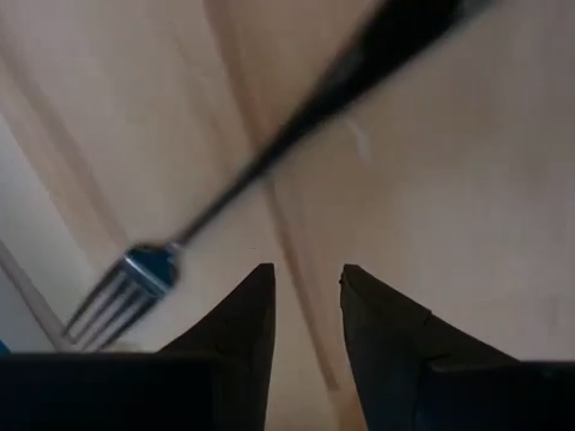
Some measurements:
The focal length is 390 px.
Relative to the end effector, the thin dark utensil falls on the right.
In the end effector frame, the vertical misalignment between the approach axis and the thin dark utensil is 6.9 centimeters up.
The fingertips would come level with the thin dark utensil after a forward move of 1.5 centimeters.
